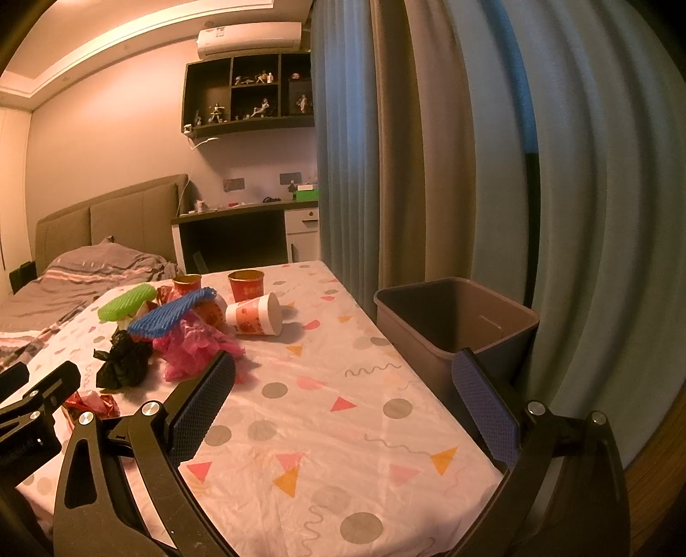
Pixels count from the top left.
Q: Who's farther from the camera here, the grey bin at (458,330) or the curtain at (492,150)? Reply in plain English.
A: The farther one is the grey bin.
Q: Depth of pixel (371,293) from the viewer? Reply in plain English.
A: It's 83.3 centimetres away.
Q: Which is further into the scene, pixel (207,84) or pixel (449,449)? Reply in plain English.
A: I'd go with pixel (207,84).
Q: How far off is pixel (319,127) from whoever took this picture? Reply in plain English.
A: 128.1 centimetres, roughly.
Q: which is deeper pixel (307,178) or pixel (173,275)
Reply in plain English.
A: Pixel (307,178), it's more distant.
